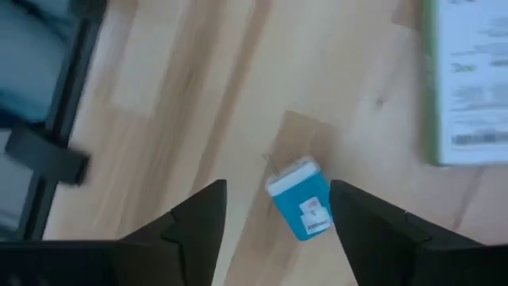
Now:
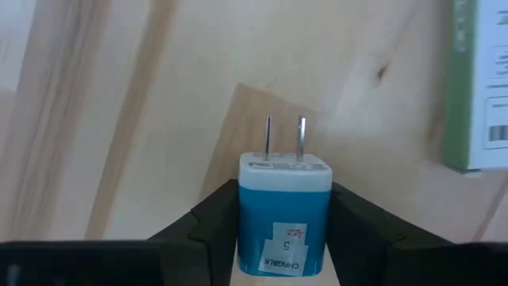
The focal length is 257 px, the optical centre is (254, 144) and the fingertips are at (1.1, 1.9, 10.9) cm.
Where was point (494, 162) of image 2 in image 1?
[459, 159]
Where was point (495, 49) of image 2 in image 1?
[453, 86]
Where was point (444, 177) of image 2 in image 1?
[430, 173]
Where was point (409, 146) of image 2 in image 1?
[403, 151]
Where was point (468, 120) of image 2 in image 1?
[439, 131]
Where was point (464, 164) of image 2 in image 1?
[436, 160]
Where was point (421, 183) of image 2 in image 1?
[413, 177]
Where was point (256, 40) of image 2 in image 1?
[299, 82]
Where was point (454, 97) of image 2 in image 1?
[430, 117]
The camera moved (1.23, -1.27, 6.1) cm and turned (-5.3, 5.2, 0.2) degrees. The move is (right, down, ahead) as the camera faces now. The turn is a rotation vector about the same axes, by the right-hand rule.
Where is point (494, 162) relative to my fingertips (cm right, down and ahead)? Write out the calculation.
In image 1: (459, 159)
Lens distortion: small
Without the rotation = (459, 159) rotated by (5.3, -5.2, -0.2) degrees = (423, 134)
Disparity in x = 423 - 494 = -71 px
Pixels from centre = 423 - 254 = 169 px
Depth = (focal length * move right - pixels from centre * move ahead) / disparity = (257 * 1.23 - 169 * 6.1) / (-71) = (316.11 - 1030.9) / (-71) = -714.79 / (-71) = 10.1 cm
Right of the camera = (x - centre x) * depth / focal length = (494 - 254) * 10.1 / 257 = 9.4 cm
Down from the camera = (y - centre y) * depth / focal length = (162 - 144) * 10.1 / 257 = 0.7 cm
From the fingertips = (right, down, depth) - fingertips = (9.4, 0.7, 10.1) - (1.1, 1.9, 10.9) = (8.3, -1.2, -0.8) cm
Would the fingertips close on that exact spot? no
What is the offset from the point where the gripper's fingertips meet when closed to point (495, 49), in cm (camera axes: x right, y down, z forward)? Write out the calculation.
In image 1: (453, 86)
Lens distortion: small
Without the rotation = (453, 86) rotated by (5.3, -5.2, -0.2) degrees = (422, 64)
Disparity in x = 422 - 495 = -73 px
Pixels from centre = 422 - 254 = 168 px
Depth = (focal length * move right - pixels from centre * move ahead) / disparity = (257 * 1.23 - 168 * 6.1) / (-73) = (316.11 - 1024.8) / (-73) = -708.69 / (-73) = 9.7 cm
Right of the camera = (x - centre x) * depth / focal length = (495 - 254) * 9.7 / 257 = 9.1 cm
Down from the camera = (y - centre y) * depth / focal length = (49 - 144) * 9.7 / 257 = -3.6 cm
From the fingertips = (right, down, depth) - fingertips = (9.1, -3.6, 9.7) - (1.1, 1.9, 10.9) = (8.0, -5.5, -1.2) cm
Would the fingertips close on that exact spot? no
